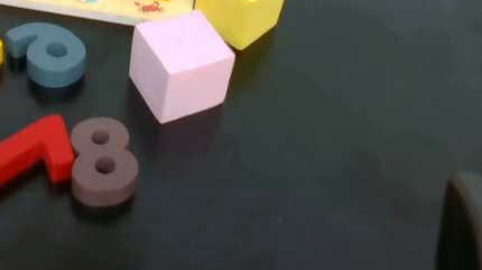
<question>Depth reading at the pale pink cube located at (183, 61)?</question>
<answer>26.8 centimeters.</answer>
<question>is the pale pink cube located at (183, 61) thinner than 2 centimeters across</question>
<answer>No.</answer>
